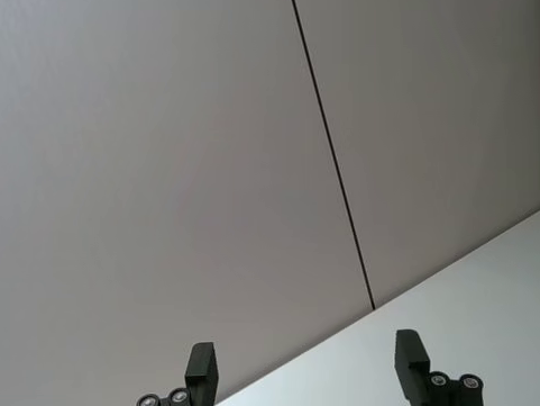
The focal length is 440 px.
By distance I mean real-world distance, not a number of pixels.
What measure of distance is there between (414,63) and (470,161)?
0.177 metres

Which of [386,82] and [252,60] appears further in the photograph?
[386,82]

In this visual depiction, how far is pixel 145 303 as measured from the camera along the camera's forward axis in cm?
47.7

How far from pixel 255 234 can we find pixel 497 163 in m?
0.412

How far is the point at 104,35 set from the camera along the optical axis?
42.5cm

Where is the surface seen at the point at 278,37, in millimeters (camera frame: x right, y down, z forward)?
(10, -187, 499)

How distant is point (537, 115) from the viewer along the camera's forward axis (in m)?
0.694

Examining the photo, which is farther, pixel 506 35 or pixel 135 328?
pixel 506 35

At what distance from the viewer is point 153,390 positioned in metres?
0.494

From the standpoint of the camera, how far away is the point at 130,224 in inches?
18.10

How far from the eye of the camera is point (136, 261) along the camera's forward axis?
0.467 meters

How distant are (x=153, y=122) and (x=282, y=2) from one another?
0.651ft

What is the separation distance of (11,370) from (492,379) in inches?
18.51

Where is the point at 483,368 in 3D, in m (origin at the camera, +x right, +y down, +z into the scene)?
(0.220, 0.170, 0.447)

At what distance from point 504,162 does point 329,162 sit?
1.052ft

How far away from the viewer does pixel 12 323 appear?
0.425 metres

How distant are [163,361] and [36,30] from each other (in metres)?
0.356

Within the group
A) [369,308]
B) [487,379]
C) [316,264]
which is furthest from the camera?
[369,308]

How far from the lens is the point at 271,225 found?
0.528 m

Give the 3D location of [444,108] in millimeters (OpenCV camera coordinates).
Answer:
(244, -132, 611)

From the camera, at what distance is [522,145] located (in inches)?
27.14

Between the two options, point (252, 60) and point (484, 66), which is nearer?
point (252, 60)

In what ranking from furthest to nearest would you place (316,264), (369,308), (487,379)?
1. (369,308)
2. (316,264)
3. (487,379)
